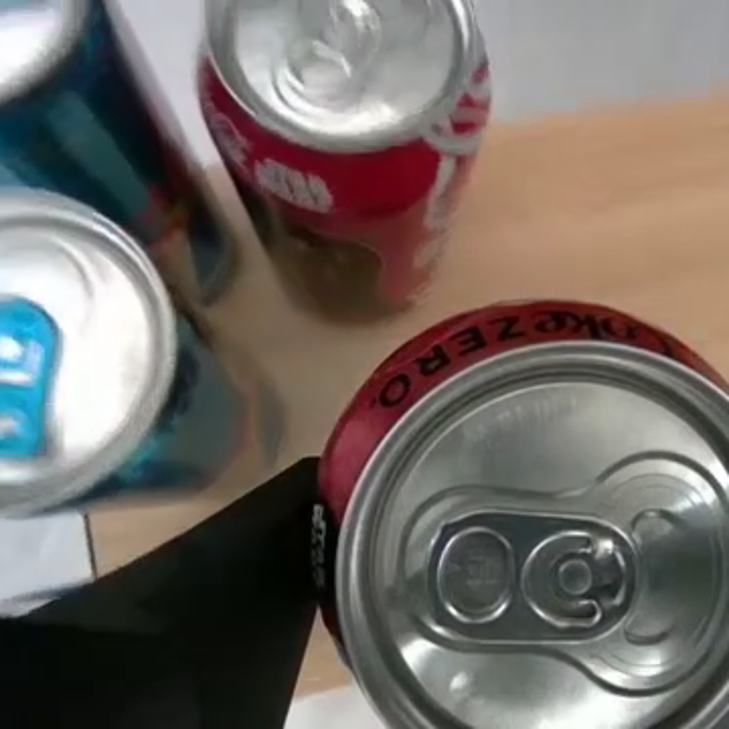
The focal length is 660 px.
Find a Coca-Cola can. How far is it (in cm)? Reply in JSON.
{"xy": [343, 82], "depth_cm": 12.8}
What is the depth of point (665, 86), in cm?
32.8
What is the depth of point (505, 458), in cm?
7.9
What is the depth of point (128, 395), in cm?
10.1
